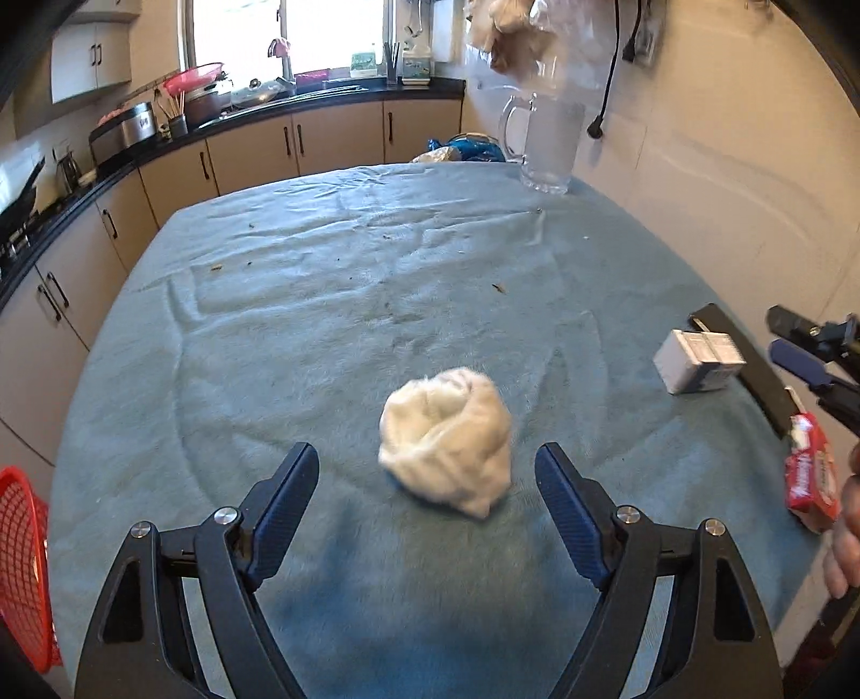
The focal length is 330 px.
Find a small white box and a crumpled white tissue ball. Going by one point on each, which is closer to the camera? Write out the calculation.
Small white box: pixel (697, 361), depth ≈ 16.9 cm
Crumpled white tissue ball: pixel (446, 439), depth ≈ 11.8 cm
Comparison: 11.8 < 16.9
Closer to the camera: crumpled white tissue ball
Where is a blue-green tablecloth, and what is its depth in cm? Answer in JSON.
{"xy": [334, 301], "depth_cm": 23.8}
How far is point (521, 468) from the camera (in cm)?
16.0
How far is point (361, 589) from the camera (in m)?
0.12
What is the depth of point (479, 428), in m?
0.12
